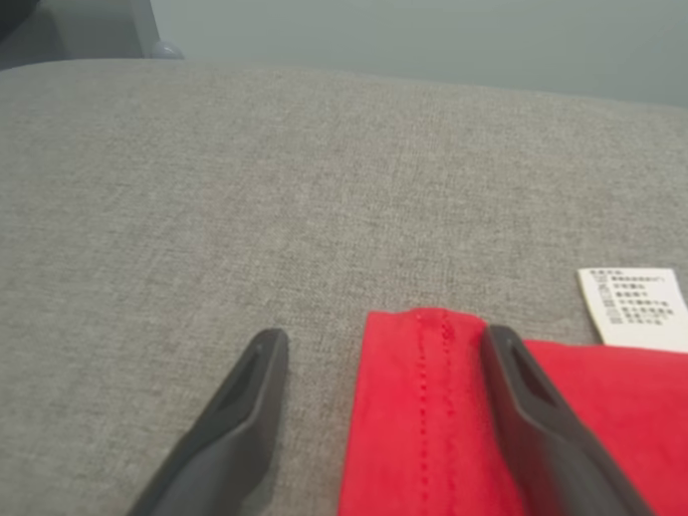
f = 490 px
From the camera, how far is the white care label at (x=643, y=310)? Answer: about 11.8 cm
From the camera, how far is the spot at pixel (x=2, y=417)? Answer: about 10.9 cm
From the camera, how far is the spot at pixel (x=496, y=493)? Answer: about 8.2 cm
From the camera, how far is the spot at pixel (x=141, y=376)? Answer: about 11.5 cm
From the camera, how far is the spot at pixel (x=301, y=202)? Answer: about 16.0 cm
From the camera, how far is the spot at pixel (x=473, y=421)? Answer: about 9.3 cm
